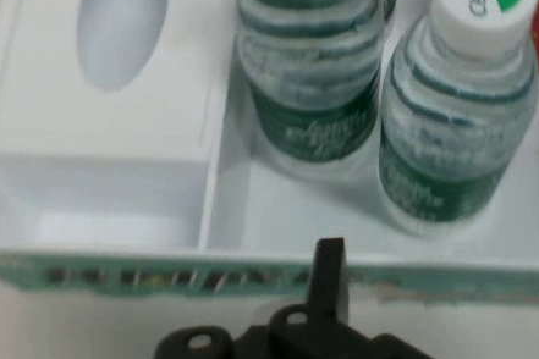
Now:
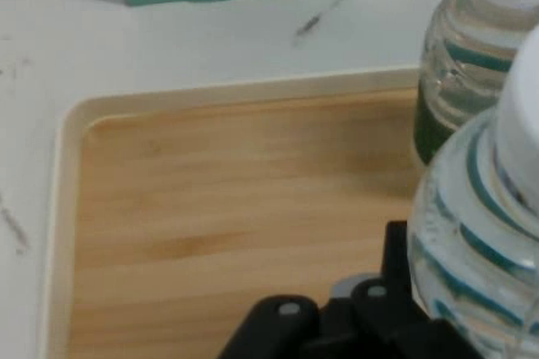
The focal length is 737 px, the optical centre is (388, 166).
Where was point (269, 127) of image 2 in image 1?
out of view
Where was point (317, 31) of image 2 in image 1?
hidden
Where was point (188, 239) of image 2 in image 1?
out of view
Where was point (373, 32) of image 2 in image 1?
out of view
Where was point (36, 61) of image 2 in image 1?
out of view
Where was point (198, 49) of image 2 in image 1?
out of view
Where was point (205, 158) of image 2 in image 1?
out of view
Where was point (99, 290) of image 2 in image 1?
out of view
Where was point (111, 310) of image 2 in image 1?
out of view
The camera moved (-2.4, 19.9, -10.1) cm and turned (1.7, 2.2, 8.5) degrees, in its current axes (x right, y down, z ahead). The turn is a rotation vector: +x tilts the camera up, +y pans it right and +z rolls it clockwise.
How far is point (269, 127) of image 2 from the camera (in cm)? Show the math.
Same point in image 1: out of view, so can't triangulate
Depth by eye ≈ 42.6 cm
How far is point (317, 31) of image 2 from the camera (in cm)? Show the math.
Same point in image 1: hidden, so can't triangulate
Depth by eye ≈ 45.9 cm
